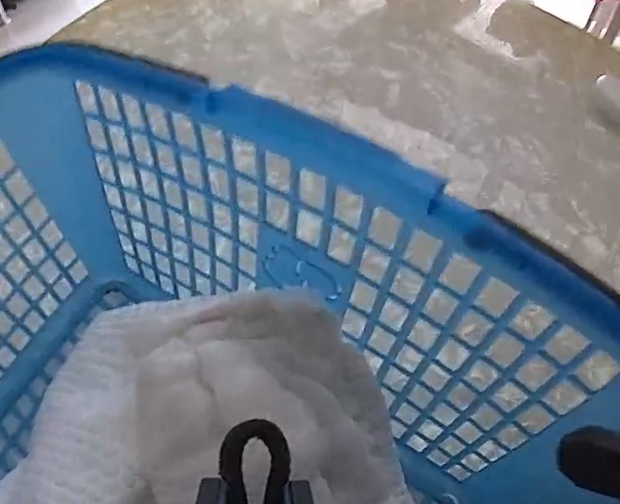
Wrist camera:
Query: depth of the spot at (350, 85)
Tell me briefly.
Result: The camera is separated from the spot at (350, 85) by 13.8in.
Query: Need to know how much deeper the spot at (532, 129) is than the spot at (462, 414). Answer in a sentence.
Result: The depth offset of the spot at (532, 129) relative to the spot at (462, 414) is 7.5in.
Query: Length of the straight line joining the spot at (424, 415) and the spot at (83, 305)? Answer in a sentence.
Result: The spot at (424, 415) and the spot at (83, 305) sit about 6.5in from each other.
